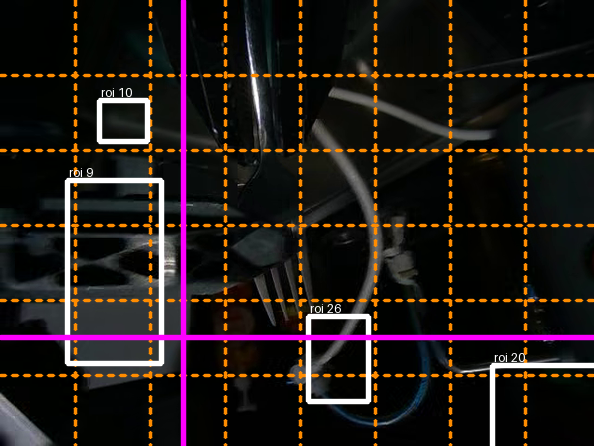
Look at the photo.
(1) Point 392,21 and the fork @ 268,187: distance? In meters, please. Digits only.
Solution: 0.415
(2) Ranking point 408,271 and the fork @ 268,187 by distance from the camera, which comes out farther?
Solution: point 408,271
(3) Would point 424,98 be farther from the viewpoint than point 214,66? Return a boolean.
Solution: true
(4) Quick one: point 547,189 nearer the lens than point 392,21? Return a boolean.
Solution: true
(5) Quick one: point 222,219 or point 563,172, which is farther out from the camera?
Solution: point 563,172
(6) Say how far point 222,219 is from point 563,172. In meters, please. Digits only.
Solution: 0.349
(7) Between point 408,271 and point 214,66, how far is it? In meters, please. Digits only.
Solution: 0.486
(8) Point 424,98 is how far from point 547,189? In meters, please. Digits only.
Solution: 0.165
